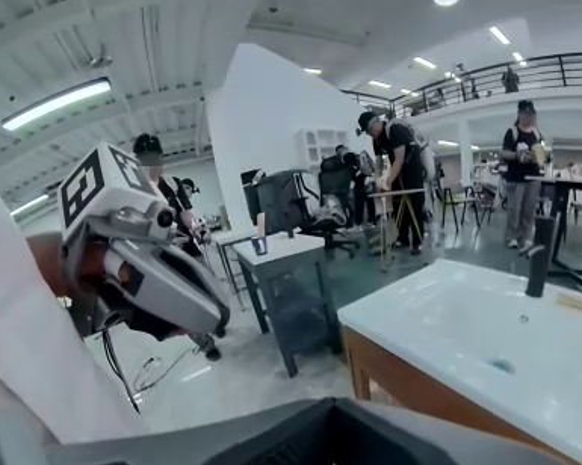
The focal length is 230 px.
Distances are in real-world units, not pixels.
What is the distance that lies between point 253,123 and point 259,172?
39.79 inches

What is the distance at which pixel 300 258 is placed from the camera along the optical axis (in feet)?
3.894

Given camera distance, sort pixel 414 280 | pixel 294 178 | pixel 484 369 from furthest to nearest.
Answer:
pixel 294 178 > pixel 414 280 > pixel 484 369

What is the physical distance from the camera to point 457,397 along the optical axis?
20.5 cm

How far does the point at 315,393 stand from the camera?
3.509 ft

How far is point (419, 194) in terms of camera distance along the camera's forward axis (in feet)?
6.641

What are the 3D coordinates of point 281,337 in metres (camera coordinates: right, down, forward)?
(-0.066, 0.578, 1.186)

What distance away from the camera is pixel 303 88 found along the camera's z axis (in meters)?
3.925

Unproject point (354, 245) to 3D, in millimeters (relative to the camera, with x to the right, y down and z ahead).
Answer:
(787, 147, 2777)

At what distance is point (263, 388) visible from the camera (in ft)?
3.939

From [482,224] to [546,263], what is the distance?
11.109 feet

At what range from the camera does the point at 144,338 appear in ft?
7.173

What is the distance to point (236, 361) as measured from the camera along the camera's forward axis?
5.016 ft

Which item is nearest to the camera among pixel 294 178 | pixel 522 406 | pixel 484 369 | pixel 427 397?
pixel 522 406

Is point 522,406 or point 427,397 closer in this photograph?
point 522,406

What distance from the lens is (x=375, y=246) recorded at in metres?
2.442

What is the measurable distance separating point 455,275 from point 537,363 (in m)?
0.307

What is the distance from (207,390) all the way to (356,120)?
504.3cm

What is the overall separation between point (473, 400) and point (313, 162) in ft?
13.478

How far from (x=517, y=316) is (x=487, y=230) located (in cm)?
305.7

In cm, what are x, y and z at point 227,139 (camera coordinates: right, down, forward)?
(-85.3, -123.7, 306.8)

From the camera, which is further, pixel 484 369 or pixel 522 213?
pixel 522 213

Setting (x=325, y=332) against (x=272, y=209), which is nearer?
(x=325, y=332)
